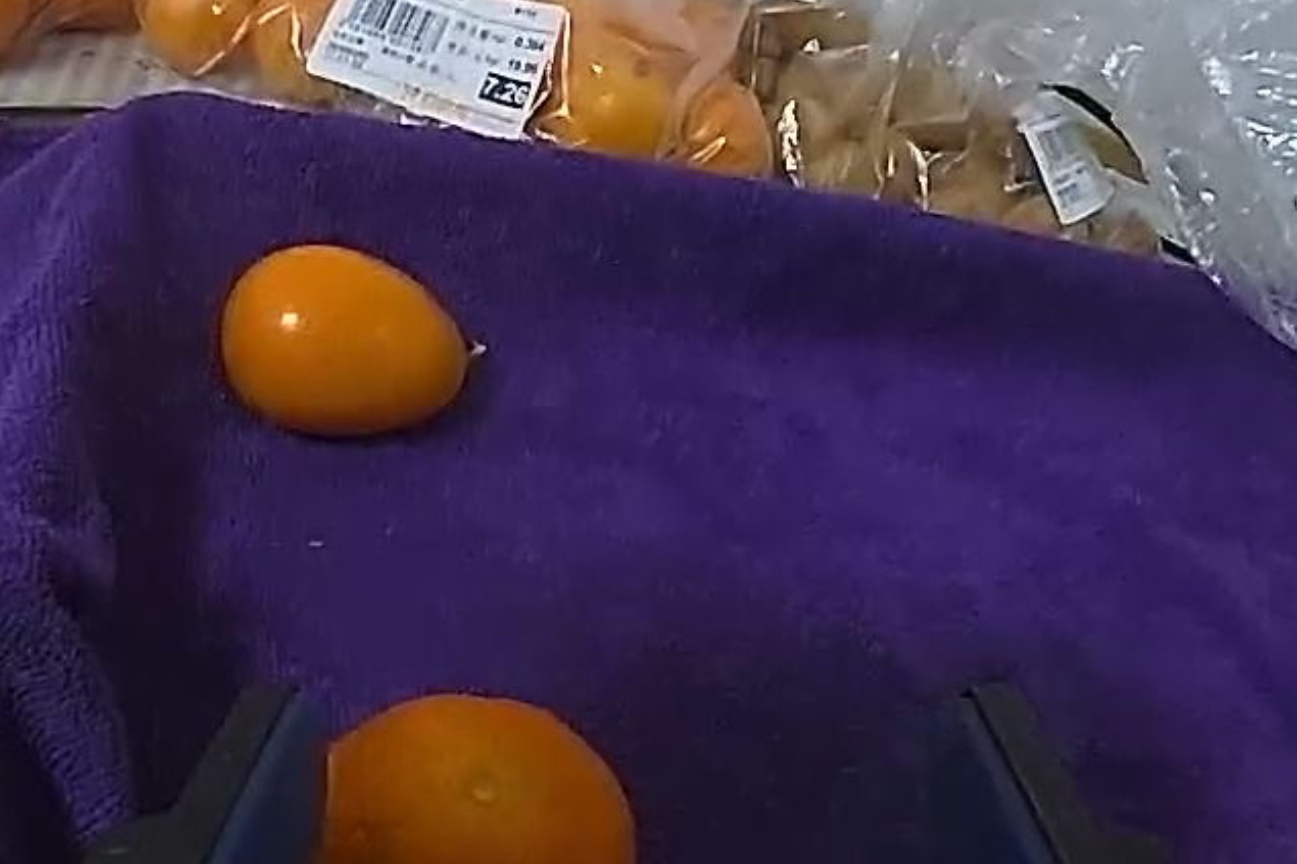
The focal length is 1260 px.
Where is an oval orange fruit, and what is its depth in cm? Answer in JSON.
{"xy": [335, 338], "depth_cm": 20.2}
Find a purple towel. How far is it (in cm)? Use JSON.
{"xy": [818, 442], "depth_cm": 25.7}
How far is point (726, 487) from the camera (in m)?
0.238
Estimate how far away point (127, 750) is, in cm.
13.6
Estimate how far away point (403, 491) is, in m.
0.212
